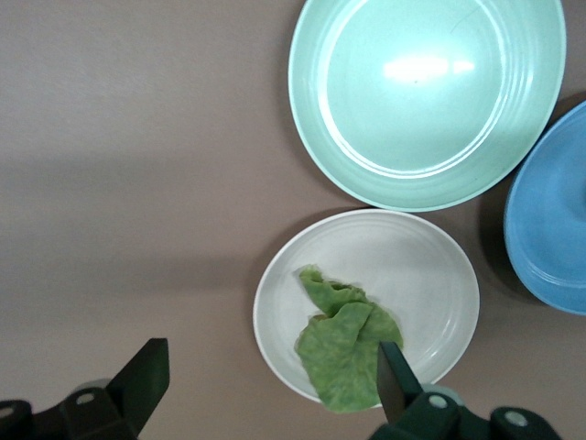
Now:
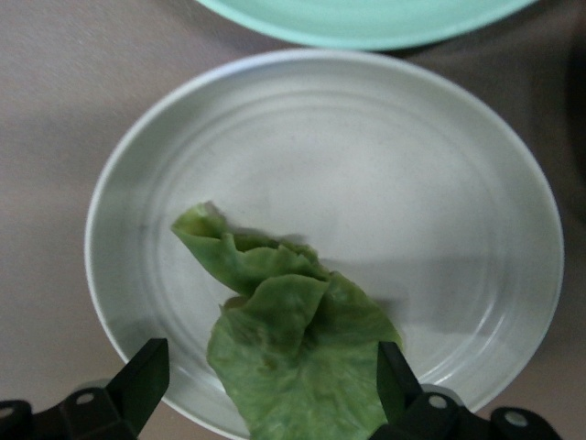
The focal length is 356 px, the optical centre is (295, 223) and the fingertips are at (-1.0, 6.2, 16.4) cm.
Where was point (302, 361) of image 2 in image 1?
[354, 350]
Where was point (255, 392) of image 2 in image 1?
[327, 368]
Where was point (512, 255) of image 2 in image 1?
[458, 298]
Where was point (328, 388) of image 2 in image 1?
[363, 368]
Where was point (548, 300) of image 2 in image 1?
[474, 318]
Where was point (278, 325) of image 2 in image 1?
[346, 329]
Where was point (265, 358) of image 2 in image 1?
[338, 347]
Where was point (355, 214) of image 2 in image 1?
[386, 274]
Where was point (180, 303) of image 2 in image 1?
[286, 317]
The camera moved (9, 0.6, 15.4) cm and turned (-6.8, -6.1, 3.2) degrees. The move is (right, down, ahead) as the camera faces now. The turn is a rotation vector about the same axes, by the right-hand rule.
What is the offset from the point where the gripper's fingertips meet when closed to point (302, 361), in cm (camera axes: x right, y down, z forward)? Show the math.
In image 1: (354, 350)
Lens distortion: small
With the camera's turn undone = (354, 350) rotated by (6.8, 6.1, -3.2) degrees = (397, 302)
Disparity in x = 397 − 302 = 95 px
Pixels from centre = 397 − 295 = 102 px
Depth = (focal length × move right − pixels from centre × move ahead) ÷ disparity = (356 × 9 − 102 × 15.4) ÷ 95 = (3204 − 1570.8) ÷ 95 = 1633.2 ÷ 95 = 17.2 cm
Right of the camera = (x − centre x) × depth ÷ focal length = (302 − 295) × 17.2 ÷ 356 = 0.3 cm
Down from the camera = (y − centre y) × depth ÷ focal length = (361 − 223) × 17.2 ÷ 356 = 6.7 cm
Offset = (right, down, depth) − fingertips = (0.3, 6.7, 17.2) − (-1.0, 6.2, 16.4) = (1.3, 0.5, 0.8) cm
Would closing now pinch that exact spot? maybe
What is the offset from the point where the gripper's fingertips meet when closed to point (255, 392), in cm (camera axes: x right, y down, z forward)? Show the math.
In image 1: (327, 368)
Lens distortion: small
With the camera's turn undone = (327, 368) rotated by (6.8, 6.1, -3.2) degrees = (370, 320)
Disparity in x = 370 − 255 = 115 px
Pixels from centre = 370 − 295 = 75 px
Depth = (focal length × move right − pixels from centre × move ahead) ÷ disparity = (356 × 9 − 75 × 15.4) ÷ 115 = (3204 − 1155) ÷ 115 = 2049 ÷ 115 = 17.8 cm
Right of the camera = (x − centre x) × depth ÷ focal length = (255 − 295) × 17.8 ÷ 356 = -2.0 cm
Down from the camera = (y − centre y) × depth ÷ focal length = (392 − 223) × 17.8 ÷ 356 = 8.5 cm
Offset = (right, down, depth) − fingertips = (-2.0, 8.5, 17.8) − (-1.0, 6.2, 16.4) = (-1.0, 2.3, 1.4) cm
Would closing now pinch that exact spot? no
